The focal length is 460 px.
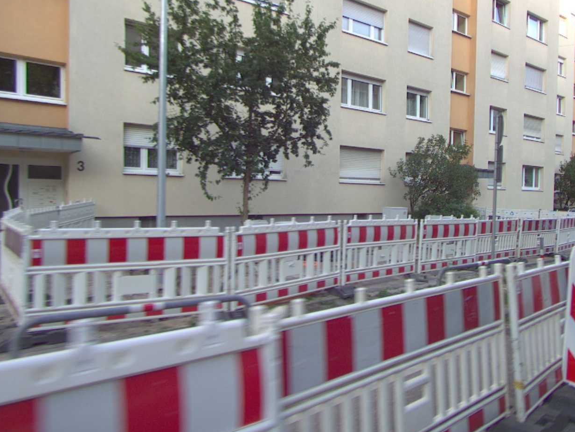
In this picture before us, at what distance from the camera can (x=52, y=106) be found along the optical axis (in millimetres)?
12013

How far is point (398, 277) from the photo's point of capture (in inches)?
332

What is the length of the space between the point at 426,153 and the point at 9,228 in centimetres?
1445

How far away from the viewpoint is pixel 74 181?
39.8 feet

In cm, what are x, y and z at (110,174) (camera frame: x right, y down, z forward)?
(-480, -108, 1265)

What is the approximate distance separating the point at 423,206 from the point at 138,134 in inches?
402

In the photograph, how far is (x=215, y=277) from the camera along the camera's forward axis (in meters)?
9.53

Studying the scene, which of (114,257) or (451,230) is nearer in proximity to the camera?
(114,257)

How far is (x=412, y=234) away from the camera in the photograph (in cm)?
848

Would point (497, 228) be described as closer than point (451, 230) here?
No

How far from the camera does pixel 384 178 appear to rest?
62.1ft

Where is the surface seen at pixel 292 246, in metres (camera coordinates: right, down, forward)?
(0.07, 0.40, 6.28)

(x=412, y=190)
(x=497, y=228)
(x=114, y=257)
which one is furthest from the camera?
(x=412, y=190)

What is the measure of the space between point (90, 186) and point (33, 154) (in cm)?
154

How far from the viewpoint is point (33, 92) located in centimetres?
1454

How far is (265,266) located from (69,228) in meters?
4.82

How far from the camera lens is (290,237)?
6227mm

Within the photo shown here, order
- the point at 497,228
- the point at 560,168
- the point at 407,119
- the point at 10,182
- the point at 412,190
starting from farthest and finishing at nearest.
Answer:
the point at 560,168, the point at 407,119, the point at 412,190, the point at 10,182, the point at 497,228

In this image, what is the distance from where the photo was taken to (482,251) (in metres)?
10.3

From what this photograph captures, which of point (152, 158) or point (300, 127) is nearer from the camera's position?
point (300, 127)

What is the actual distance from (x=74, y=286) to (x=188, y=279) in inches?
102

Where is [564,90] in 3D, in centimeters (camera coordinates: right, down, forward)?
(2007, -877, 3296)

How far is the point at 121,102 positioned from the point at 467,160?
44.1ft
